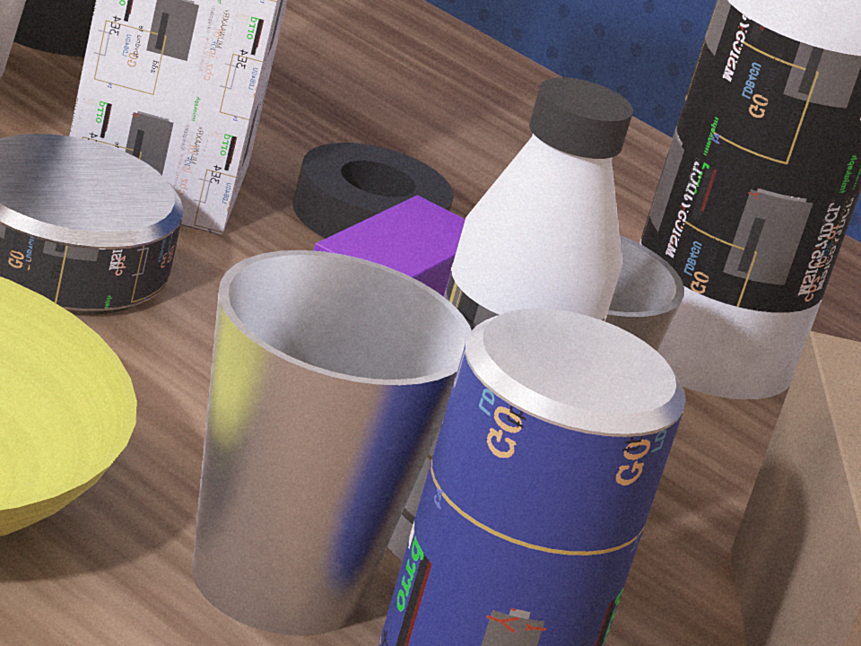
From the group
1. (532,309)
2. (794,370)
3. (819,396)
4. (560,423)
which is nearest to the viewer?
(560,423)

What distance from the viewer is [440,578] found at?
75.1cm

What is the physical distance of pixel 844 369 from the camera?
0.847m

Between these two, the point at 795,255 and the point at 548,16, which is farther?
the point at 548,16

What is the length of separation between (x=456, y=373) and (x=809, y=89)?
0.858ft

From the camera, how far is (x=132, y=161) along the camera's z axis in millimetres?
986

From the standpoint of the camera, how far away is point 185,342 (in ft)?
3.102

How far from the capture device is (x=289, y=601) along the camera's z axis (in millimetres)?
792

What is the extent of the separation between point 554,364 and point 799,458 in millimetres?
142

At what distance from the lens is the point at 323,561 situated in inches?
30.88

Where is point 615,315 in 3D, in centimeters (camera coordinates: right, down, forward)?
(6.2, -0.3, 86.1)

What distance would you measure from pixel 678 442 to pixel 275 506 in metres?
0.243

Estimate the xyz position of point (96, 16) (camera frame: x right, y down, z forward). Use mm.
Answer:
(-129, -118, 989)

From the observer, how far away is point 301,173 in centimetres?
105.7

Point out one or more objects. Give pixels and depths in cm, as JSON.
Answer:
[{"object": "cup", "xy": [316, 432], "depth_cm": 75.5}]

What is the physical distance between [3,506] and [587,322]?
18.1cm

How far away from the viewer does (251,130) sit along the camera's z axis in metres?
1.040

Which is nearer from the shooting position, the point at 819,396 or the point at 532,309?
the point at 532,309
